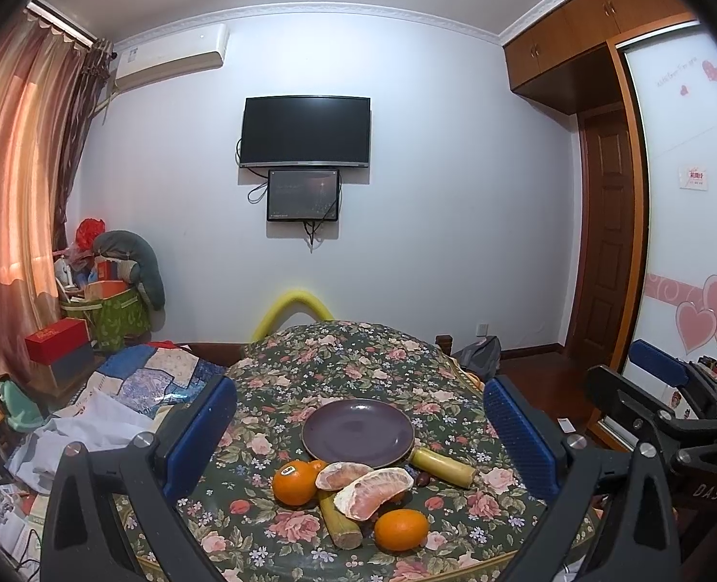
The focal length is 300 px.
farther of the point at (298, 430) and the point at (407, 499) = point at (298, 430)
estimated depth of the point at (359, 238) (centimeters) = 170.9
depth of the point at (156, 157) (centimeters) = 140.2
